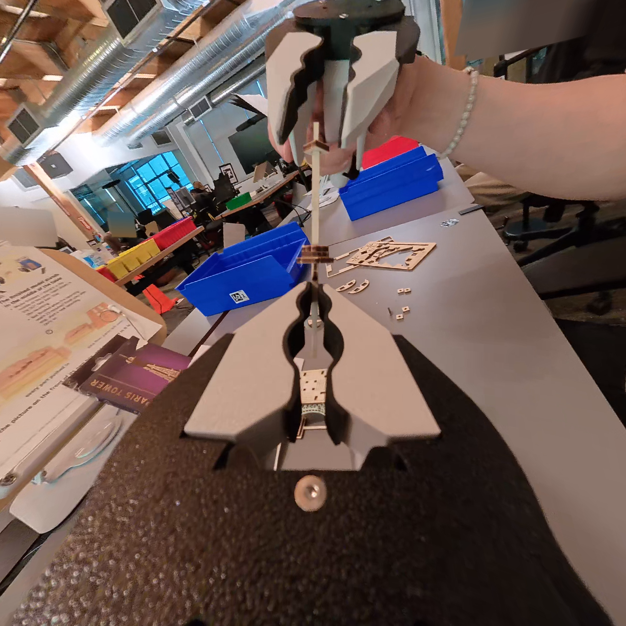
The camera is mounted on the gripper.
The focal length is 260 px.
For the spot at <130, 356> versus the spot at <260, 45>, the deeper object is the spot at <260, 45>.
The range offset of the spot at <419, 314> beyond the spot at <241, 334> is twenty-eight centimetres.
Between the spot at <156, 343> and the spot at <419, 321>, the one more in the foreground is the spot at <419, 321>.
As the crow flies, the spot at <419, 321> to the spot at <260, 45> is six hundred sixty-six centimetres.
